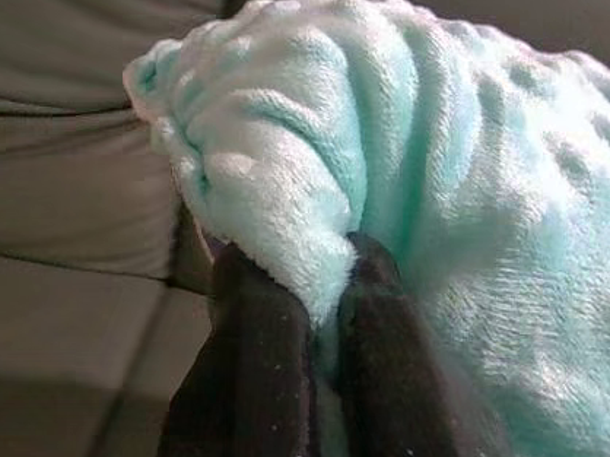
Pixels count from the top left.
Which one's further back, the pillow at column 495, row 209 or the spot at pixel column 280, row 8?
It would be the spot at pixel column 280, row 8.
